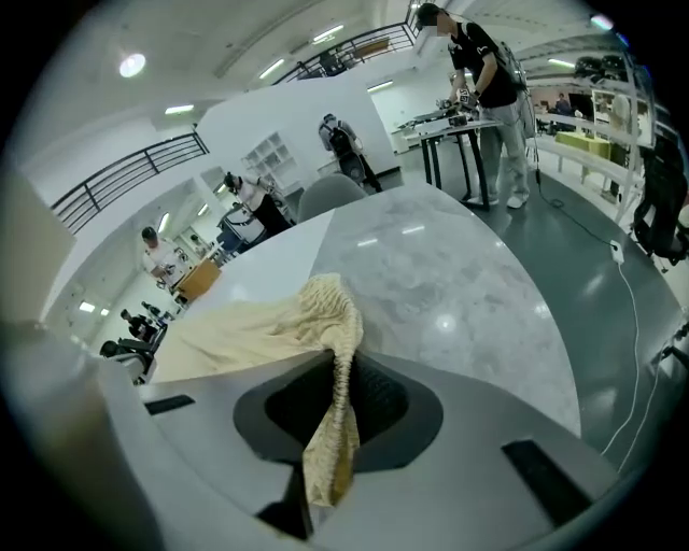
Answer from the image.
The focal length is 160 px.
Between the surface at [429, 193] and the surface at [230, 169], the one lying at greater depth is the surface at [230, 169].
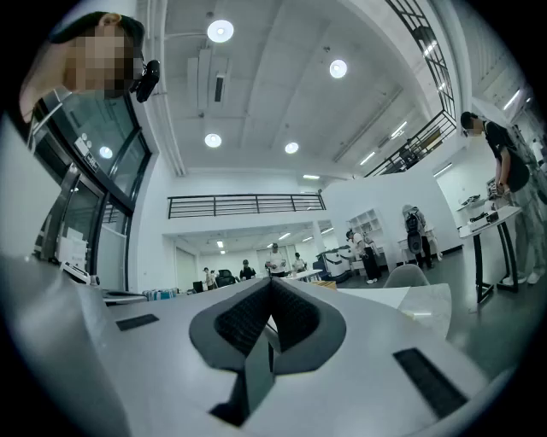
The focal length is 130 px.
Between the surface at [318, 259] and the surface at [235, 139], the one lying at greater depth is the surface at [235, 139].
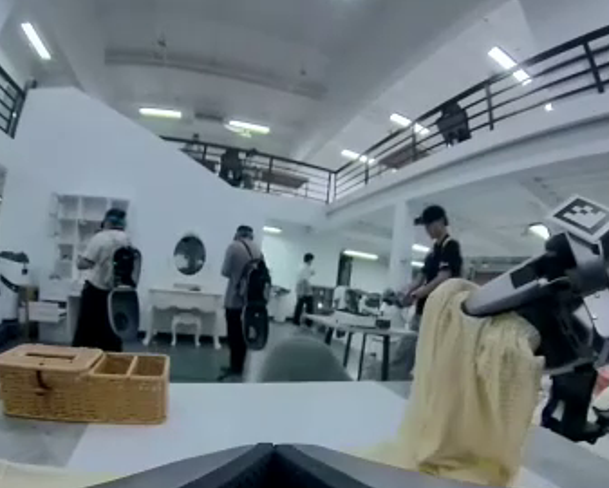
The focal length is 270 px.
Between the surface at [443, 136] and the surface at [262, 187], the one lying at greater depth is the surface at [262, 187].
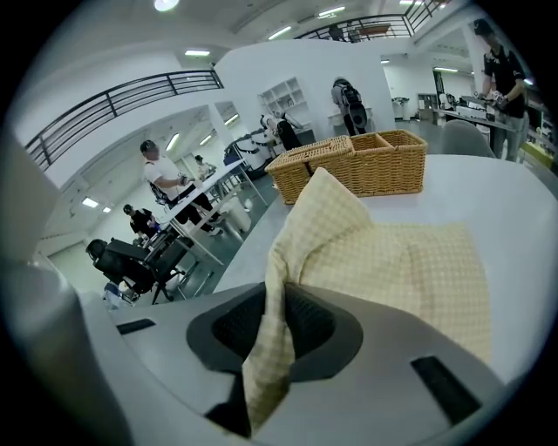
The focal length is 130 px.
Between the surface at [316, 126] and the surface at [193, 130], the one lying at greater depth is the surface at [193, 130].
